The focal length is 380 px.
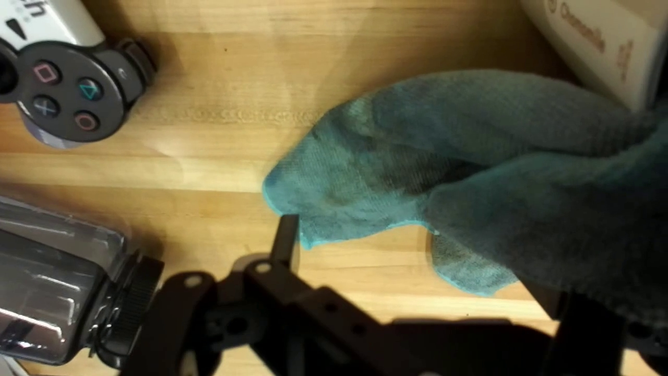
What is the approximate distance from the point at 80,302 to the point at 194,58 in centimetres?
16.0

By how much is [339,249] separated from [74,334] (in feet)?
0.574

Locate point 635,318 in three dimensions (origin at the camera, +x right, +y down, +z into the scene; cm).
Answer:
(7.1, 3.1, 9.1)

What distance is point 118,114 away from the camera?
180 millimetres

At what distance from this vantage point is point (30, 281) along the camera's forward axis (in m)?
0.225

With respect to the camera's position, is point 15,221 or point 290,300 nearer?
point 290,300

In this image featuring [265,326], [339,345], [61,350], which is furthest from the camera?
[61,350]

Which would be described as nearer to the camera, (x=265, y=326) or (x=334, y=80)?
(x=265, y=326)

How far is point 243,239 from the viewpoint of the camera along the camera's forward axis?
28.9 centimetres

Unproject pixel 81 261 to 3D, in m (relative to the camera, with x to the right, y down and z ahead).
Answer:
(-0.155, 0.045, 0.235)

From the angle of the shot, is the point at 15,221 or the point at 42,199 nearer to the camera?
the point at 15,221

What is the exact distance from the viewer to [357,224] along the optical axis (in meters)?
0.250

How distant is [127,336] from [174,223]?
81 millimetres

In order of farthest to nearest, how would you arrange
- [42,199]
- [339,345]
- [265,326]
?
[42,199]
[265,326]
[339,345]

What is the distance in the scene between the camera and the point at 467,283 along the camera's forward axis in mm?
283

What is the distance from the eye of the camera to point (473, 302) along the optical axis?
322mm

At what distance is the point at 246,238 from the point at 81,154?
12.1cm

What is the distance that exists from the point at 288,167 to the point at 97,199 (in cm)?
14.7

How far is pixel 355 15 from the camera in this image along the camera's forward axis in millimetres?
190

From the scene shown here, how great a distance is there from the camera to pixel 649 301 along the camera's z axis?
8.9cm

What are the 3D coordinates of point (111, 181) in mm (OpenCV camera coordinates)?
(-152, -4, 261)

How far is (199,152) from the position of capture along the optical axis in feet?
0.793

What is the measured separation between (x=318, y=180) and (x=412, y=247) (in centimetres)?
10.2
